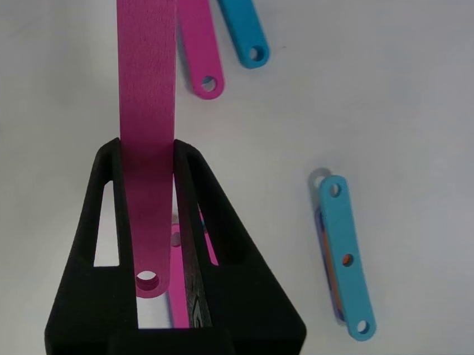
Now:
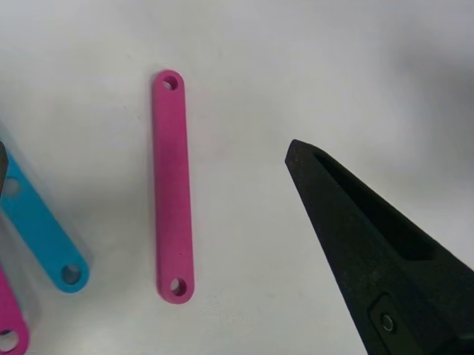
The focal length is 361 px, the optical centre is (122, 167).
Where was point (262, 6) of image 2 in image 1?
out of view
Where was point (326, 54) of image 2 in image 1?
out of view
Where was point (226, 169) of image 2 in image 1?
[387, 14]
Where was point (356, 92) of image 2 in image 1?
out of view
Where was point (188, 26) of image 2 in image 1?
out of view
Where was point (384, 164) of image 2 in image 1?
out of view
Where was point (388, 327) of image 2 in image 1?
on the gripper
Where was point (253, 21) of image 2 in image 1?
out of view
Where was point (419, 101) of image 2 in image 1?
out of view
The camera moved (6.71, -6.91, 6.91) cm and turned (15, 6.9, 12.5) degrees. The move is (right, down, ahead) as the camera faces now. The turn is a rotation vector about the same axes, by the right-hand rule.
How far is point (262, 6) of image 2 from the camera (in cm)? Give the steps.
Match in image 1: out of view, so can't triangulate
Depth by eye ≈ 25.3 cm
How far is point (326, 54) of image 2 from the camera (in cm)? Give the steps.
Match in image 1: out of view, so can't triangulate
Depth by eye ≈ 25.9 cm
